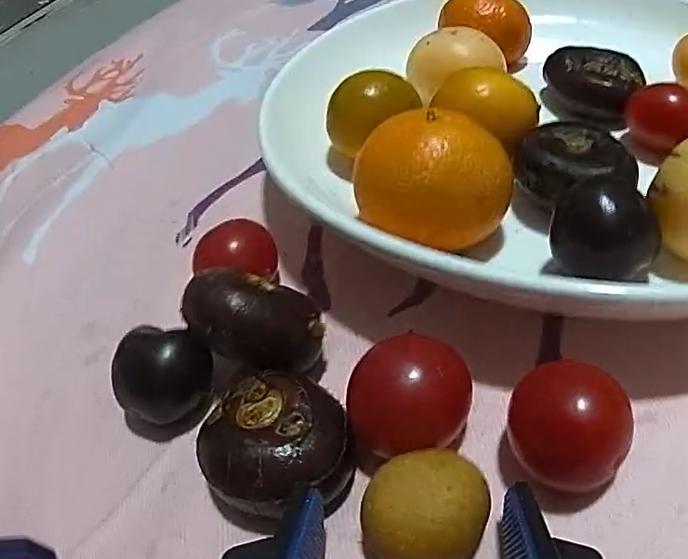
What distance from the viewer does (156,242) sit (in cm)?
23.6

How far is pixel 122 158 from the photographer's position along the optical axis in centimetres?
29.9

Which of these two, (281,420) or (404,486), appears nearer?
(404,486)

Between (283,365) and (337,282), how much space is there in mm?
51

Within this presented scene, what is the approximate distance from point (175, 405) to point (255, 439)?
36mm

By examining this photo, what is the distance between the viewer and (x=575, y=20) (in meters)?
0.28

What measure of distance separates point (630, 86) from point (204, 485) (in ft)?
0.72

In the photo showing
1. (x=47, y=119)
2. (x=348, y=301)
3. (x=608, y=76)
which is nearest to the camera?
(x=348, y=301)

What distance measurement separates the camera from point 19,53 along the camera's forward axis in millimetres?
1123

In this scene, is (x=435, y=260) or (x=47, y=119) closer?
(x=435, y=260)

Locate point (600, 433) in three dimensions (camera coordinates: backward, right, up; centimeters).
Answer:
(-10.9, 5.4, -3.2)

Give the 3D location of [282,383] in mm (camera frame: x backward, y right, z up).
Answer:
(-142, -16, -26)

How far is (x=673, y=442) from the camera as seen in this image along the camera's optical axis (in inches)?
4.91

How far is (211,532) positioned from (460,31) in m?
0.21

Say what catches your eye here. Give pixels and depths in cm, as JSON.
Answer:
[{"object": "cloth", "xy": [86, 255], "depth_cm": 24.2}]

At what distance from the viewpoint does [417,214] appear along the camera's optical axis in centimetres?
15.8

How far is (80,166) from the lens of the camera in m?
0.30

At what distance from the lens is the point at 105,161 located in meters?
0.30
